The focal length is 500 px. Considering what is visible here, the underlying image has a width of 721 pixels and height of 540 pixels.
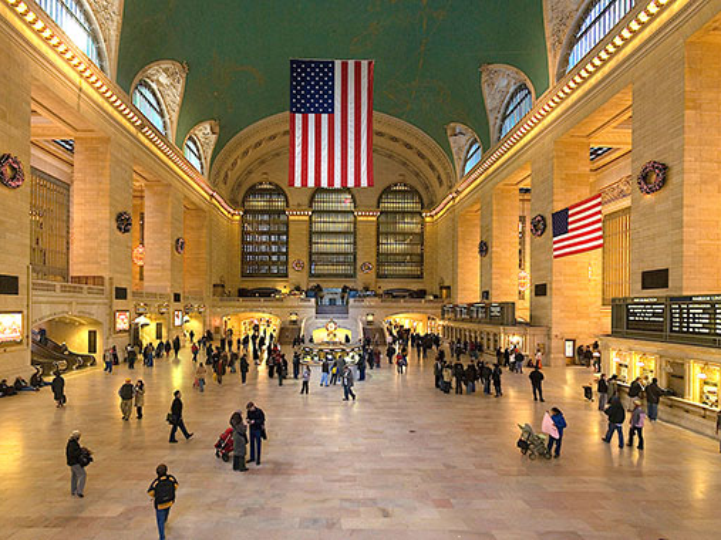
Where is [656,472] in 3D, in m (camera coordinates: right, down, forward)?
(4.87, 3.35, 8.54)

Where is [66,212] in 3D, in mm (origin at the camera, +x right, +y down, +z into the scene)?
(-19091, -3730, 31275)

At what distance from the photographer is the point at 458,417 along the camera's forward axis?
1232 centimetres

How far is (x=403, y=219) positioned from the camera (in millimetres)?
50919

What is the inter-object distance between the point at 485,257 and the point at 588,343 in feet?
35.4

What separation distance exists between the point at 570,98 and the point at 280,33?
1627 centimetres

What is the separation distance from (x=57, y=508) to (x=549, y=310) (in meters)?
21.1

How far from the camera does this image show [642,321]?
14.4m

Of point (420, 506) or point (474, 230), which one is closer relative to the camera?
point (420, 506)

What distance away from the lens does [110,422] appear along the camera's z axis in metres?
11.2

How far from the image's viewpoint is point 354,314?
1516 inches

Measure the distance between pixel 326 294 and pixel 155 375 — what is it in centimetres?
2945

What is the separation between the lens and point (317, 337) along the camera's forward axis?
33.4m

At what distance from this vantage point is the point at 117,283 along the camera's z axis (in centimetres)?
2300

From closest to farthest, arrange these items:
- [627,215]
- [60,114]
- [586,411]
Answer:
[586,411] → [60,114] → [627,215]

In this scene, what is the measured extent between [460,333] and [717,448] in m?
22.0

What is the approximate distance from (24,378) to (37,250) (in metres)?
15.7

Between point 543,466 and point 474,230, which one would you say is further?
point 474,230

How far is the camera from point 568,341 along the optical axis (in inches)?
896

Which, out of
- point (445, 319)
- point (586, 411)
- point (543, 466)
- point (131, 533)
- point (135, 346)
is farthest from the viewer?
point (445, 319)

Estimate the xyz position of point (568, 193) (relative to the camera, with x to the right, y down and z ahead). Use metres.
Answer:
(9.48, -3.49, 23.47)

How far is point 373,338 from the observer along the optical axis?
3454cm

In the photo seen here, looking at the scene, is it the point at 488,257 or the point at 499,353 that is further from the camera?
the point at 488,257
